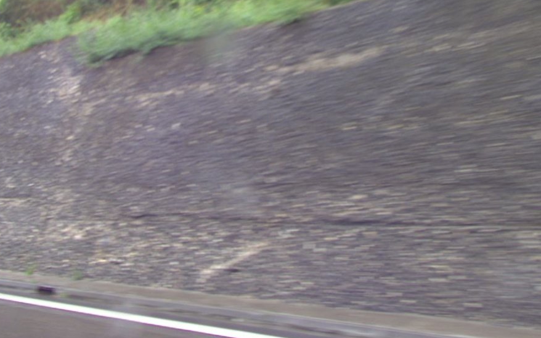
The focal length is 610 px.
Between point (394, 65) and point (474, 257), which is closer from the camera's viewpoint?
point (474, 257)

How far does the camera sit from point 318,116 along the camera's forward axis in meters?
8.74

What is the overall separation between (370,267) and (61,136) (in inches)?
290

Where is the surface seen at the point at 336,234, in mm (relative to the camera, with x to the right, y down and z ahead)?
(824, 829, 8097)

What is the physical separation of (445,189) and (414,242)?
0.70 metres

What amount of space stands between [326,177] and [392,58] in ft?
5.70

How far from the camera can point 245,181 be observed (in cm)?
914

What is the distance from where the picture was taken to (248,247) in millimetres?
8762

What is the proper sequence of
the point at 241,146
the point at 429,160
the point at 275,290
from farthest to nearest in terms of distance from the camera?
the point at 241,146, the point at 275,290, the point at 429,160

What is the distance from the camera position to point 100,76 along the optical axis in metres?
12.0

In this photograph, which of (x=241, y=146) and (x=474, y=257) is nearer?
(x=474, y=257)

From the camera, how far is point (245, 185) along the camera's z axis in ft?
29.9

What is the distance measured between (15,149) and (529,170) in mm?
10220

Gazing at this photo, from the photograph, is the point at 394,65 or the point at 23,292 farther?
the point at 23,292

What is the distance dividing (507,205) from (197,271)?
4310 millimetres

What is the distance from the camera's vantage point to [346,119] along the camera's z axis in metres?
8.53

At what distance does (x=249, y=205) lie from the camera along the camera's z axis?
8.88 m

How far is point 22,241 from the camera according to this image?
11.8 m

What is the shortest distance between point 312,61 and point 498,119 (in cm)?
281

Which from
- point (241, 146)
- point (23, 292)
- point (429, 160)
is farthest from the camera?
point (23, 292)

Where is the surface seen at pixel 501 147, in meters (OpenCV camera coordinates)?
(2.54, -0.22, 7.38)

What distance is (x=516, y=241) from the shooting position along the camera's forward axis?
686 cm

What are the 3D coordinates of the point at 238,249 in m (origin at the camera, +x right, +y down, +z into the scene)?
(-0.48, 1.13, 8.86)
